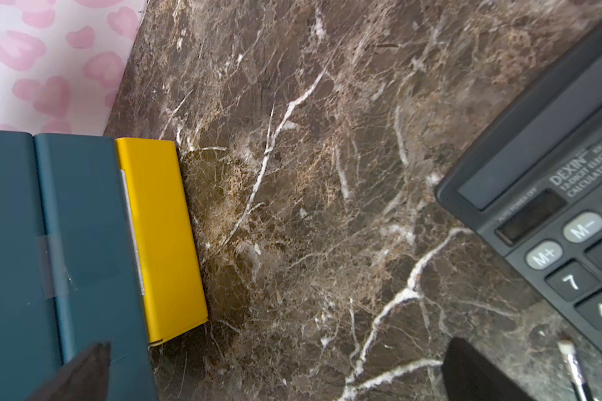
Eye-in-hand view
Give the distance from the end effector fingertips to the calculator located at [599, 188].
0.182 m
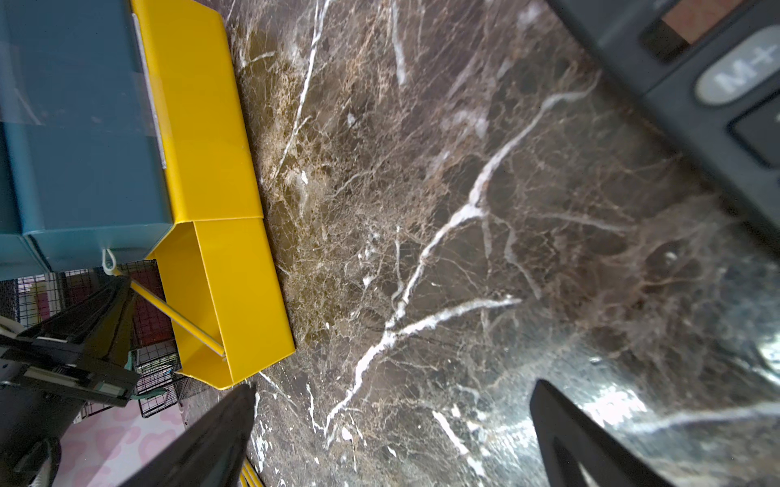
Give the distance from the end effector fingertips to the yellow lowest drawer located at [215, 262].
0.206 m
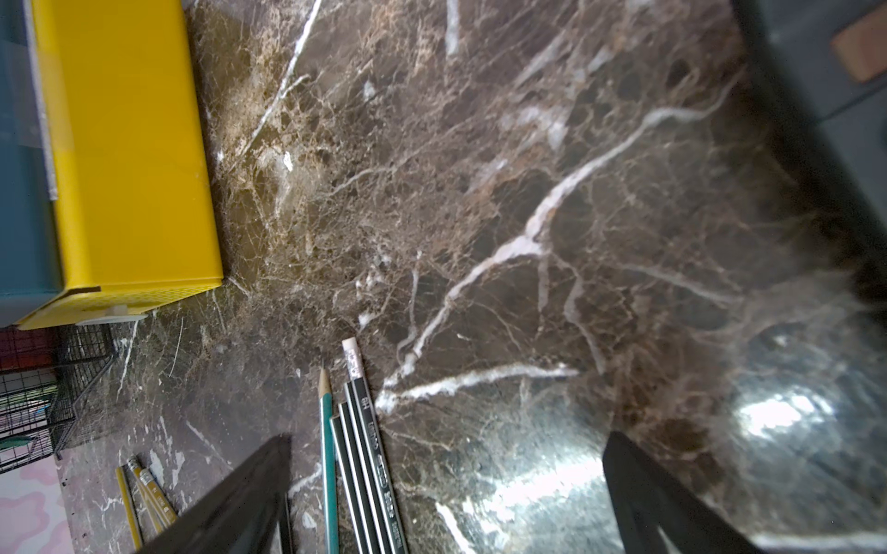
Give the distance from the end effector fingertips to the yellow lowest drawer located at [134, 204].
0.217 m
